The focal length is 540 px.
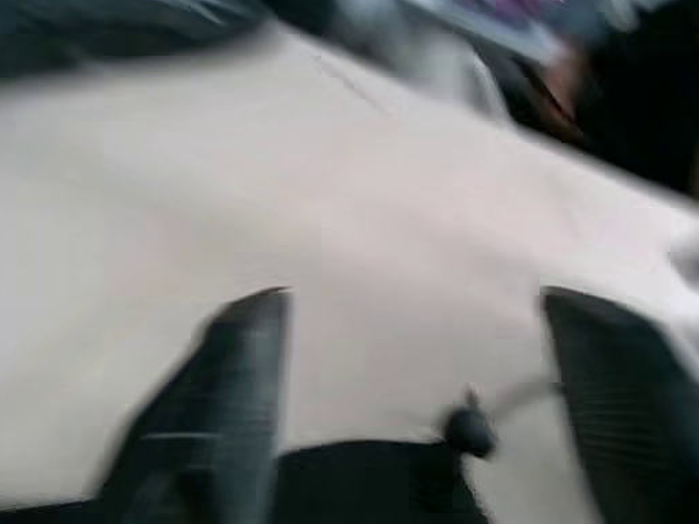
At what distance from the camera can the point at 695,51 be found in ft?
2.74

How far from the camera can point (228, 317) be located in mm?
82

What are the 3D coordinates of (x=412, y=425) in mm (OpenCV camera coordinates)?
(23, 61, 199)

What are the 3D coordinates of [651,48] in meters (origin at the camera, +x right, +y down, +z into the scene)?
(0.494, -0.351, 0.861)

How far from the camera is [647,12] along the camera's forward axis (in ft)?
2.86

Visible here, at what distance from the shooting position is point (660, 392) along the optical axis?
0.215 ft

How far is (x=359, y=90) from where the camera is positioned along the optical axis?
0.57 m

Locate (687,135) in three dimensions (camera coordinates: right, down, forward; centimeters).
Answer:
(53.9, -20.3, 83.6)

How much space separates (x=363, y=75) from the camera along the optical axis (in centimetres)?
61.4

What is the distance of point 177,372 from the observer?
7.1 centimetres

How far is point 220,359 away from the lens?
7.2 cm

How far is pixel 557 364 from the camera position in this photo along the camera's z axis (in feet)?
0.31
